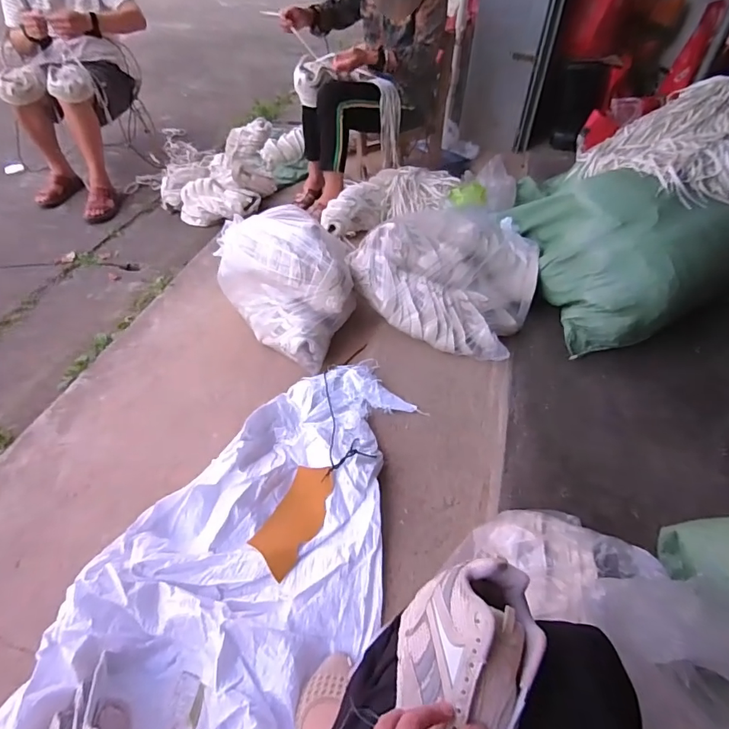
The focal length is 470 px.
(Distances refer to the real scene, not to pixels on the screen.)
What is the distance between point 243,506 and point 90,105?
76.21 inches

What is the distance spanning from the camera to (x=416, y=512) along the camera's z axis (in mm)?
1026

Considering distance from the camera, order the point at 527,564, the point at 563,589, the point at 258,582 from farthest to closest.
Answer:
the point at 258,582
the point at 527,564
the point at 563,589

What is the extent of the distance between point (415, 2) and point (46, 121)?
5.446ft

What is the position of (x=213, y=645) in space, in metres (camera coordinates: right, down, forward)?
(-0.256, 0.476, 0.793)

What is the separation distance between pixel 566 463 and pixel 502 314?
473 mm

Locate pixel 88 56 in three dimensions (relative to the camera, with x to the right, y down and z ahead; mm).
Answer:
(-1234, -1374, 2092)

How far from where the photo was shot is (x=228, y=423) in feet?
4.019

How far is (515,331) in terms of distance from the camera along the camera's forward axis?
1.410 m

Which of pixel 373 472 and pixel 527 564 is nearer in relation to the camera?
pixel 527 564

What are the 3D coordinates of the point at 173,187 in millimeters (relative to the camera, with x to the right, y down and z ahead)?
(-833, -771, 2042)

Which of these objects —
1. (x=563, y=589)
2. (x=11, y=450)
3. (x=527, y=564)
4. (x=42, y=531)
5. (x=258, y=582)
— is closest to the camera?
(x=563, y=589)

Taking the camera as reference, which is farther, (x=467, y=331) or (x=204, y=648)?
(x=467, y=331)

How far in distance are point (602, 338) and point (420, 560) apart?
81.0cm

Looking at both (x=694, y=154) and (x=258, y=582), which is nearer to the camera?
(x=258, y=582)

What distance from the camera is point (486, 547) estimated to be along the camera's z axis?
85.3 cm

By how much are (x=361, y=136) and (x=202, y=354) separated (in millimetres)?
1359

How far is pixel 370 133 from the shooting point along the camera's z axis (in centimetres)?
221.8

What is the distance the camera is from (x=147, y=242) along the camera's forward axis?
1982 millimetres

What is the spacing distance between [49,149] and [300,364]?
179.6 centimetres

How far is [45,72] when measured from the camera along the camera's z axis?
1.925 meters

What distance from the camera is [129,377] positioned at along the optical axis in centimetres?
136.5

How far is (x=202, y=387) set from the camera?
1321 mm
